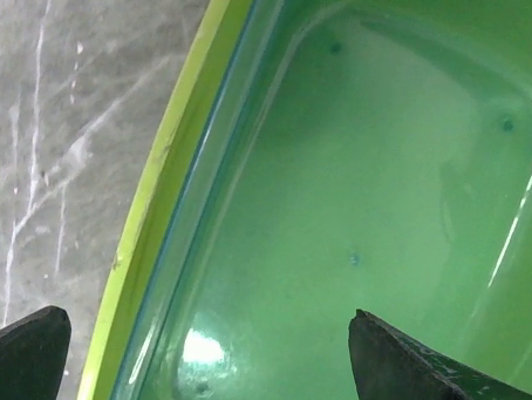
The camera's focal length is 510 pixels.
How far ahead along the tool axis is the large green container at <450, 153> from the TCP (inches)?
7.4in
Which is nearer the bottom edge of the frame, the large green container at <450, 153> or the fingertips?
the fingertips
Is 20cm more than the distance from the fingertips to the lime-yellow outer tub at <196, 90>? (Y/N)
Y
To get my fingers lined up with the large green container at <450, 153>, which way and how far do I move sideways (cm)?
right: 15.3cm
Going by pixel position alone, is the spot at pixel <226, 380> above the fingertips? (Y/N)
N
